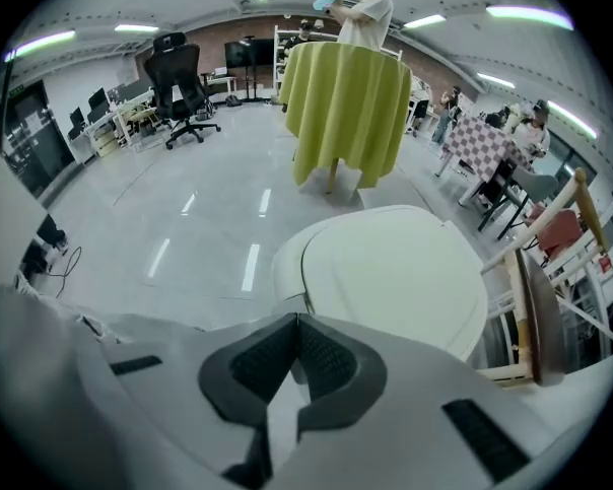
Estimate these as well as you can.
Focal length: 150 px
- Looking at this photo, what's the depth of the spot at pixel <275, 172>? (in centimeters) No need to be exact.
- 97 cm
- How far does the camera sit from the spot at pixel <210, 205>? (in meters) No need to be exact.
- 0.74 m
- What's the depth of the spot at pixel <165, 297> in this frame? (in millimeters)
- 455 mm
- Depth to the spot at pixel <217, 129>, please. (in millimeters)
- 1465 mm
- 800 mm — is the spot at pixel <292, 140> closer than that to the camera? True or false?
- False
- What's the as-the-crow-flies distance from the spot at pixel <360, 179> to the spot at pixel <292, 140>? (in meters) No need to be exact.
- 0.99 m
